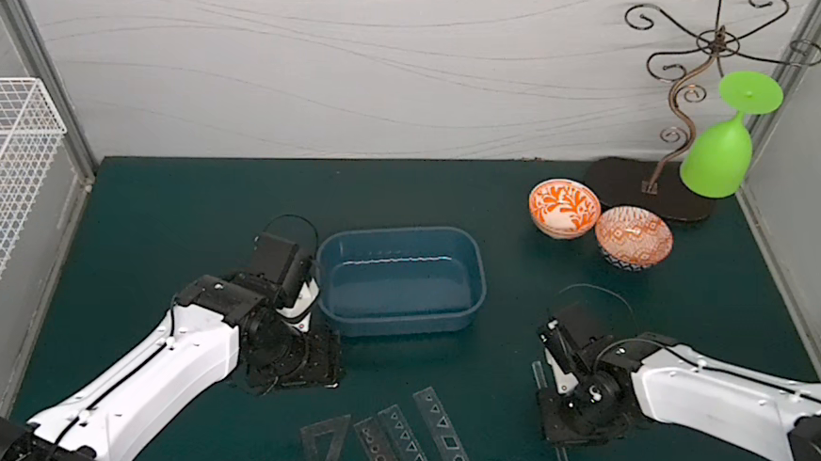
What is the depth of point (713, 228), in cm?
115.5
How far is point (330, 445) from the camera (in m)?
0.91
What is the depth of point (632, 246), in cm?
111.0
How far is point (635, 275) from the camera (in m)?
1.08
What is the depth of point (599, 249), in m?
1.08
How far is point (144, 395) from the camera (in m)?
0.51
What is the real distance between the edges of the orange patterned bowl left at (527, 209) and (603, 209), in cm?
12.0
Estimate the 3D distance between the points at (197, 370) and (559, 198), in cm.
75.2
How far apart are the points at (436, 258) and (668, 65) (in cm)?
43.6
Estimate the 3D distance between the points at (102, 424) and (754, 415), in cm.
48.4
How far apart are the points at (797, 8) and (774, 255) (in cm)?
40.1
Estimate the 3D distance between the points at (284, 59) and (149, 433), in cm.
71.3
